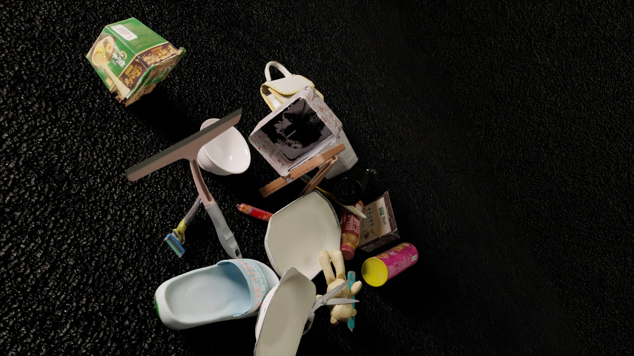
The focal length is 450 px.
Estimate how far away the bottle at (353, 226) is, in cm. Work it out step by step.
Edge pixels: (356, 203), (349, 259)
Physical span across the line of sight: about 14.0 cm
Apparent span = sqrt((356 - 349)^2 + (259 - 203)^2) = 56 px
Depth = focal length * physical span / apparent span = 450 * 14.0 / 56 = 112.5 cm
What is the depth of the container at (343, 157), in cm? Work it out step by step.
Edge pixels: (340, 131), (356, 162)
Physical span across the line of sight: about 9.4 cm
Apparent span = sqrt((356 - 340)^2 + (162 - 131)^2) = 35 px
Depth = focal length * physical span / apparent span = 450 * 9.4 / 35 = 120.9 cm
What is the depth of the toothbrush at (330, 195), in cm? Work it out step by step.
Edge pixels: (302, 176), (365, 218)
Physical span across the line of sight: about 18.6 cm
Apparent span = sqrt((365 - 302)^2 + (218 - 176)^2) = 76 px
Depth = focal length * physical span / apparent span = 450 * 18.6 / 76 = 110.1 cm
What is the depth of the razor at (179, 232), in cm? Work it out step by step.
Edge pixels: (199, 197), (179, 257)
Physical span across the line of sight: about 10.9 cm
Apparent span = sqrt((199 - 179)^2 + (257 - 197)^2) = 63 px
Depth = focal length * physical span / apparent span = 450 * 10.9 / 63 = 77.9 cm
